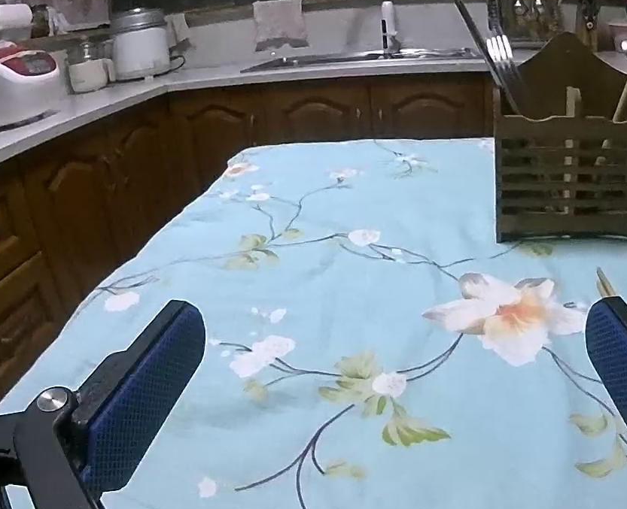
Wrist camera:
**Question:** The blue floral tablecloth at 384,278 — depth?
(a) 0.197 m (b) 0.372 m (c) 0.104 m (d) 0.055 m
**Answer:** b

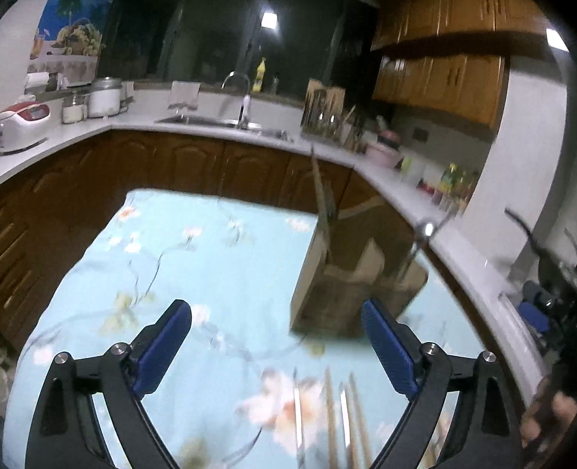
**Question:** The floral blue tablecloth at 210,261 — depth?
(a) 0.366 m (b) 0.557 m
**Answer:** a

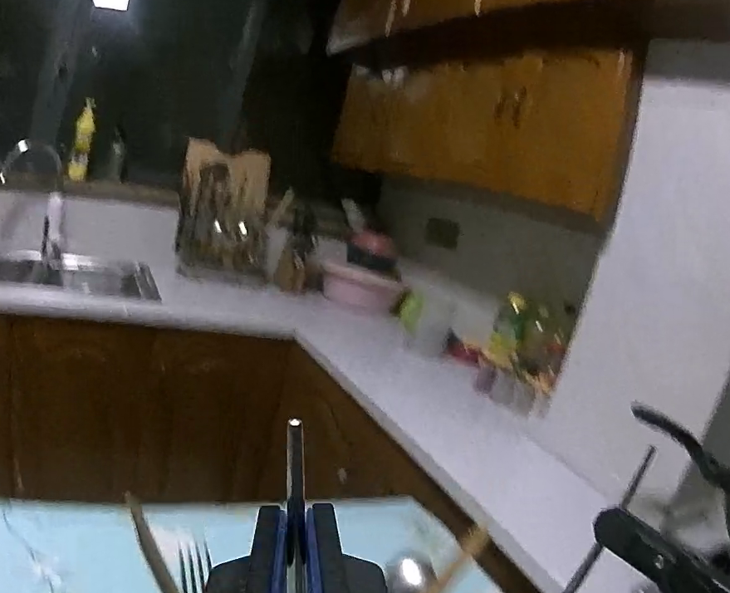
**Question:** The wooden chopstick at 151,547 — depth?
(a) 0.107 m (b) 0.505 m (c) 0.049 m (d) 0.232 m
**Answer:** d

